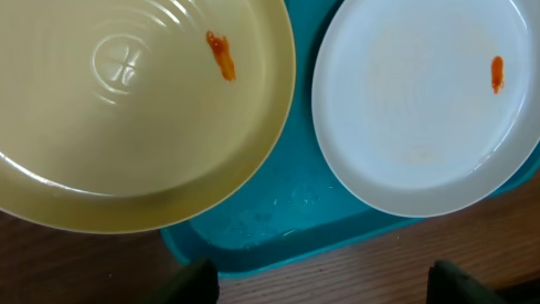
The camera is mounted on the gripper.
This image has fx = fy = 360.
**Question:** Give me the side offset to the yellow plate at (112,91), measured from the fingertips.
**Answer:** 4.8 inches left.

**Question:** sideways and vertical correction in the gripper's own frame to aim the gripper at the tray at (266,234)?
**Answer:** 1.6 inches left, then 4.1 inches down.

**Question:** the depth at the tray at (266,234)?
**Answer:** Roughly 10.5 inches.

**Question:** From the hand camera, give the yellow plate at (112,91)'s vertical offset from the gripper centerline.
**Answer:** 0.4 inches up.

